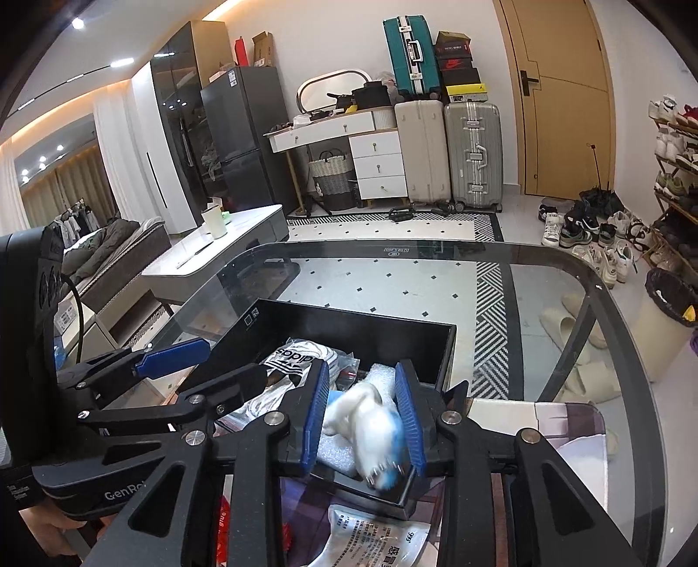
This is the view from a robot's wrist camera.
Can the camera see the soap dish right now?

no

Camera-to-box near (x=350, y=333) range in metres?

About 0.212m.

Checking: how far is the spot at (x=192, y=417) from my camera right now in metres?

Somewhere near 0.088m.

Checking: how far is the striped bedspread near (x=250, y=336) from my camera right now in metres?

I'd need a view that shows the striped bedspread, and this one doesn't.

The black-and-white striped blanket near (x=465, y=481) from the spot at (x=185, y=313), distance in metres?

I'd need a view that shows the black-and-white striped blanket, and this one doesn't.

